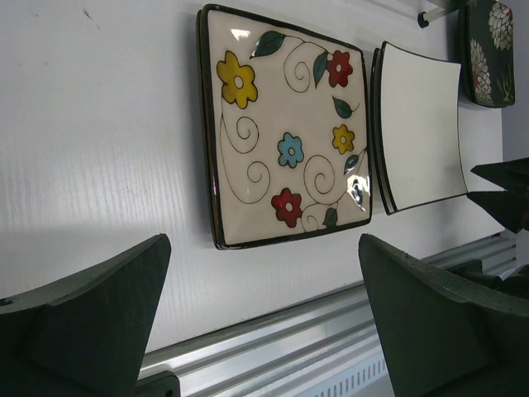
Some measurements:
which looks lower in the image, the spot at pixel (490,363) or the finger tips the spot at pixel (490,363)
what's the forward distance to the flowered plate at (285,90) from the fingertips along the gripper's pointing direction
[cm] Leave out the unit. 21.1
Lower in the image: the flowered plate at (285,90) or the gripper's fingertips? the gripper's fingertips
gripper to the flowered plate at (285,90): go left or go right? right
